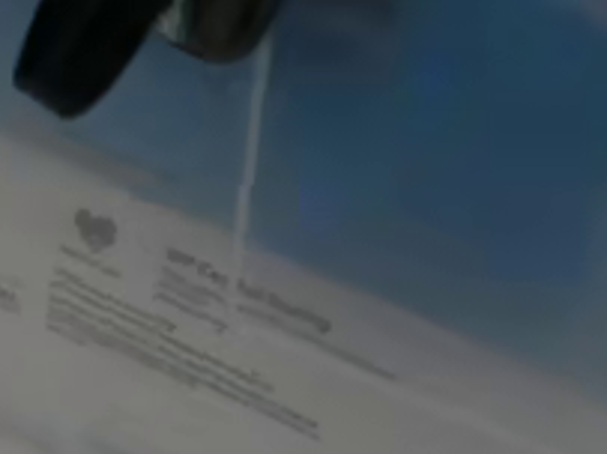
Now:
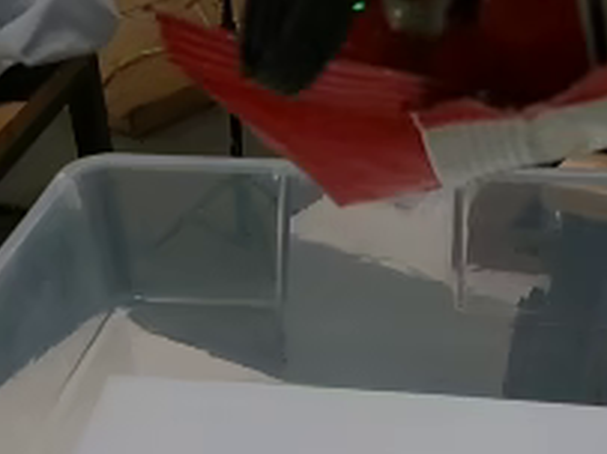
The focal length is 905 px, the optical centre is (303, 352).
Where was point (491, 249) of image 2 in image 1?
out of view
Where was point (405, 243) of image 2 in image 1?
out of view
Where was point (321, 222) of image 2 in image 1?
out of view
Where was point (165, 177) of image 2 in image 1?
out of view
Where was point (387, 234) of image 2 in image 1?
out of view
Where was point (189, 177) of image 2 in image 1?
out of view
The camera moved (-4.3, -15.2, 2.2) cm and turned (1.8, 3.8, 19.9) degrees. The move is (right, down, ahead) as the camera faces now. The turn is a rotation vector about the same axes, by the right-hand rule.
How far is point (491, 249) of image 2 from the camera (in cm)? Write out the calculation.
In image 1: out of view, so can't triangulate
Estimated depth ≈ 41.4 cm
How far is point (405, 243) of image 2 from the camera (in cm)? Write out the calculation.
In image 1: out of view, so can't triangulate
Estimated depth ≈ 41.8 cm
